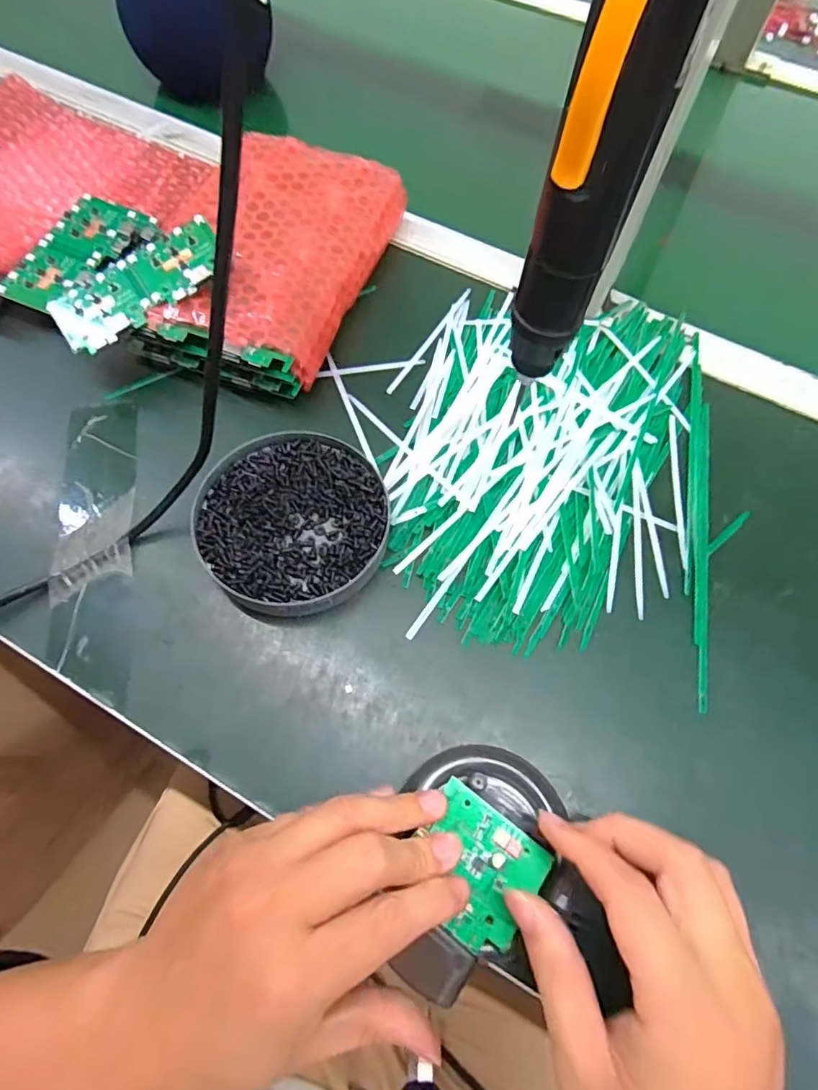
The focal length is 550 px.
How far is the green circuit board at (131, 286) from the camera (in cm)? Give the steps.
Edges: (58, 330), (215, 238)
Actual span ≈ 11.9 cm
Span in the image = √((215 − 58)² + (330 − 238)²) = 182 px
Distance = focal length × actual span / span in the image = 550 × 11.9 / 182 = 36.0 cm
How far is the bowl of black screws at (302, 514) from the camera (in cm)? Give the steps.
Edges: (190, 525), (389, 525)
Actual span ≈ 12.0 cm
Span in the image = 389 − 190 = 199 px
Distance = focal length × actual span / span in the image = 550 × 12.0 / 199 = 33.2 cm
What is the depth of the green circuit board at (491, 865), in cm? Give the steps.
Edges: (439, 788), (548, 876)
Actual span ≈ 6.5 cm
Span in the image = √((548 − 439)² + (876 − 788)²) = 140 px
Distance = focal length × actual span / span in the image = 550 × 6.5 / 140 = 25.5 cm
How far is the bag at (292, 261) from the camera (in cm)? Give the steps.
Edges: (329, 150), (244, 360)
Actual span ≈ 16.7 cm
Span in the image = √((329 − 244)² + (360 − 150)²) = 227 px
Distance = focal length × actual span / span in the image = 550 × 16.7 / 227 = 40.5 cm
